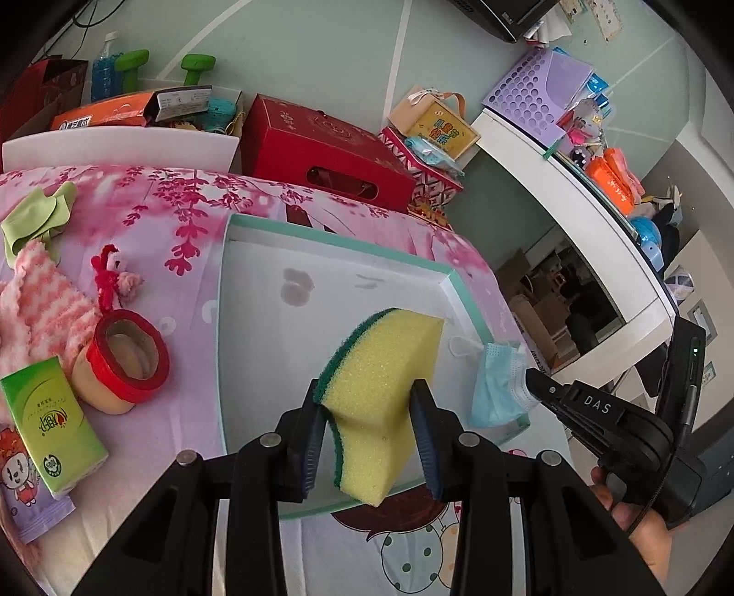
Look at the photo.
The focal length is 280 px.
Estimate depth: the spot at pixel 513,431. 26.2 cm
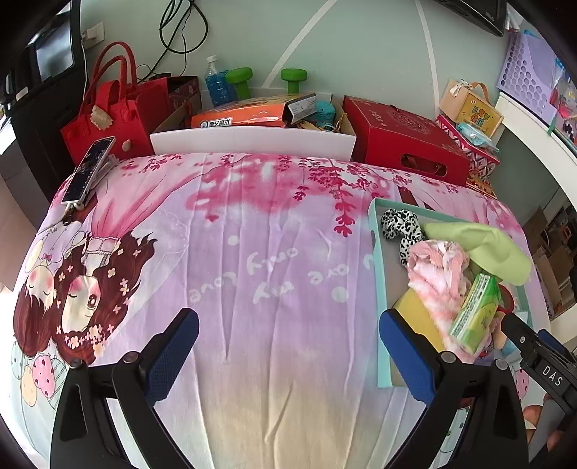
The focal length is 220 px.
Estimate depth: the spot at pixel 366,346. 19.0 cm
